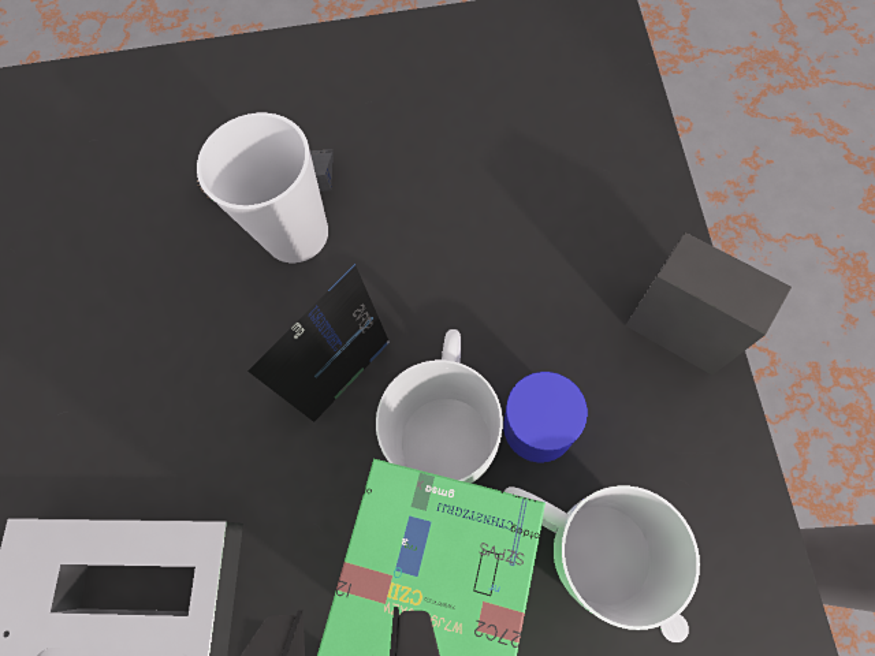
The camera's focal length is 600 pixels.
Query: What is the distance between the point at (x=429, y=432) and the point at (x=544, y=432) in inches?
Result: 4
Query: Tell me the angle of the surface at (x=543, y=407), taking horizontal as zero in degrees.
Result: 0
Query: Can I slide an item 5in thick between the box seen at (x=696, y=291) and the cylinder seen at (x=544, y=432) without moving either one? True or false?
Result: False
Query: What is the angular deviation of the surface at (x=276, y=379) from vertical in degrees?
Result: 0
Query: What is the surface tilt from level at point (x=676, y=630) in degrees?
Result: 0
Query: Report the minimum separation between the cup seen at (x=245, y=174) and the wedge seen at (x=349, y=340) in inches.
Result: 3
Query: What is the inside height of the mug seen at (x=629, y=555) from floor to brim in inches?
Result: 3
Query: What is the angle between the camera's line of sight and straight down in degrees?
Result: 21
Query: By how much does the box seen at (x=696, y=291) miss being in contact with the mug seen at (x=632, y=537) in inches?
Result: 5
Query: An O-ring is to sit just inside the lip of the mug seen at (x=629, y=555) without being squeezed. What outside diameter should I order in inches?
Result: 3
